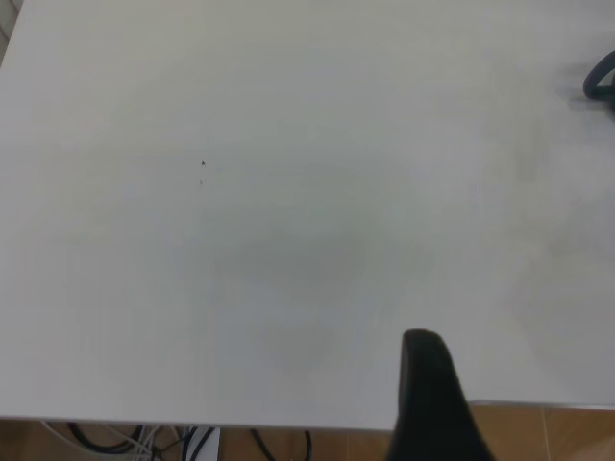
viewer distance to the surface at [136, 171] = 0.552 m
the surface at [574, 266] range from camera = 0.511 m
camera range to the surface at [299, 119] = 0.578 m
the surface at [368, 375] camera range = 0.470 m
